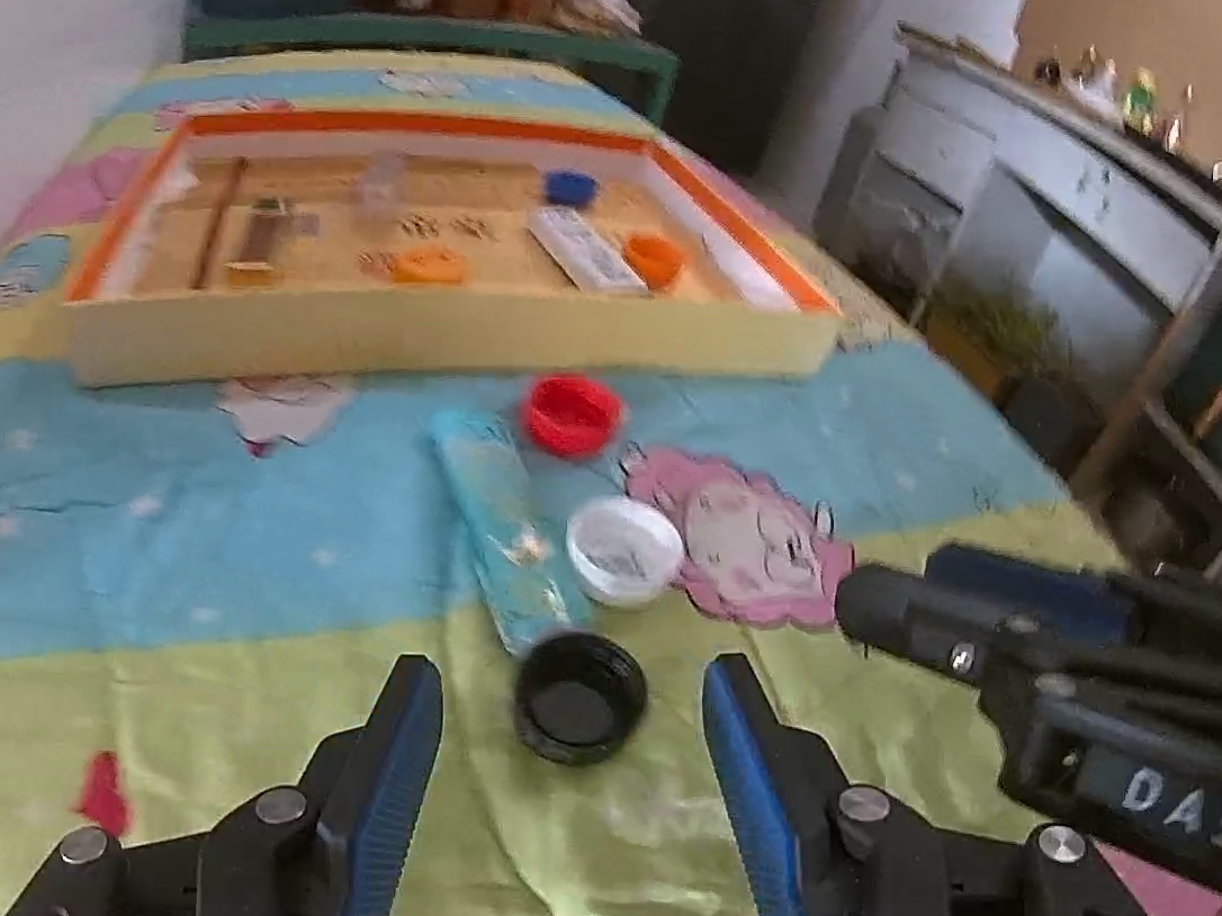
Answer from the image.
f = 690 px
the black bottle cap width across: 1.2 inches
